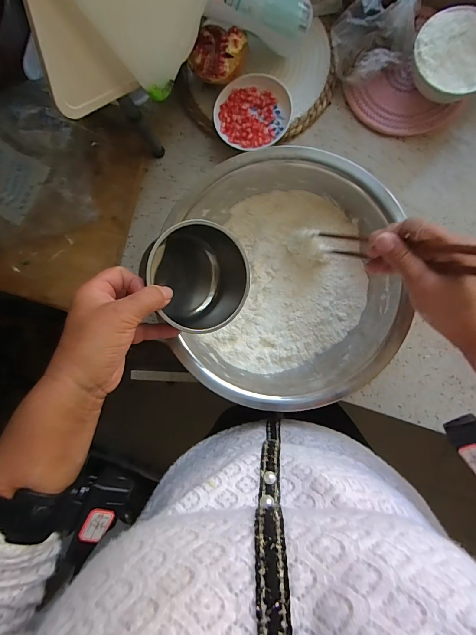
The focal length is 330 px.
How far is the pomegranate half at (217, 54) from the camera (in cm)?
48.0
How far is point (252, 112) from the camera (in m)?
0.488
